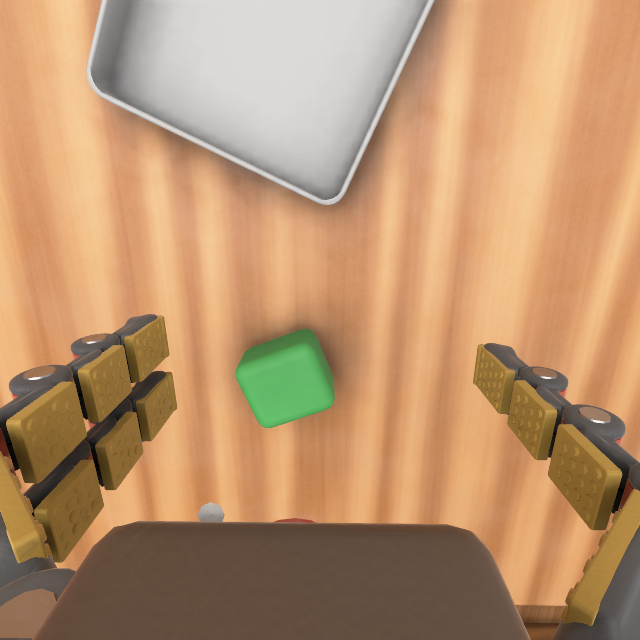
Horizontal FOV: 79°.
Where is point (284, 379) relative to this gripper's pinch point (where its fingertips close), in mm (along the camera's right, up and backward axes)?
(-23, -19, -76)

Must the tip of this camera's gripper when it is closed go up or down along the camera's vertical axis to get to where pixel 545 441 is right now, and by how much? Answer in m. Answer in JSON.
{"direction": "down", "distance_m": 0.018}

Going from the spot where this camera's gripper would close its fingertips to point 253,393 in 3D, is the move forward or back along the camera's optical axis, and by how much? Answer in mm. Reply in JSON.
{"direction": "forward", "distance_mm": 80}

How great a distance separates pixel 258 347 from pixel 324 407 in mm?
61

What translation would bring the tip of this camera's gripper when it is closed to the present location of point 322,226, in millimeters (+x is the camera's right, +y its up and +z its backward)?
(1, 79, -85)

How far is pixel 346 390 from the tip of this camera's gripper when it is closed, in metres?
0.13

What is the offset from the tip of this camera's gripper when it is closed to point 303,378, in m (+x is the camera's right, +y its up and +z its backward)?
(-0.011, -0.018, -0.076)

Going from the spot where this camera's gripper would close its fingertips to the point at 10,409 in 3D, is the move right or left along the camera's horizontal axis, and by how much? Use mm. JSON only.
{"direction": "left", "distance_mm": 76}

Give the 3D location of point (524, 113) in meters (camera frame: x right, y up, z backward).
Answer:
(0.121, 0.122, -0.230)

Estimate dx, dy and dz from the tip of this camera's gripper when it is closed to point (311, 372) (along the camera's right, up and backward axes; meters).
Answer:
(-0.006, -0.014, -0.075)

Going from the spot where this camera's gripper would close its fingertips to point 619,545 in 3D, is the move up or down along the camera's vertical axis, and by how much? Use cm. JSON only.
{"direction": "down", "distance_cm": 2.3}

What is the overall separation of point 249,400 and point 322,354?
5.7cm

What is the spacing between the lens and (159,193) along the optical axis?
24.9cm

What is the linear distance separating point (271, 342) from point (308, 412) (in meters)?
0.05

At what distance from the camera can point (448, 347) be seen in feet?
0.91

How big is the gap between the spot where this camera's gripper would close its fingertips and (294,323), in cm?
10.9

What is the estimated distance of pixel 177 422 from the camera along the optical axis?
302 mm

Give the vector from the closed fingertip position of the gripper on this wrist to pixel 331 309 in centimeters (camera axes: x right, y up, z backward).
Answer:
(0.7, 2.6, -10.3)

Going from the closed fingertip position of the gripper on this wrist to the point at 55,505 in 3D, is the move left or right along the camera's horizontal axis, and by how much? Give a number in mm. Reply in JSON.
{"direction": "left", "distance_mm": 69}

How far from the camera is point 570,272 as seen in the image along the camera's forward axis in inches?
10.20
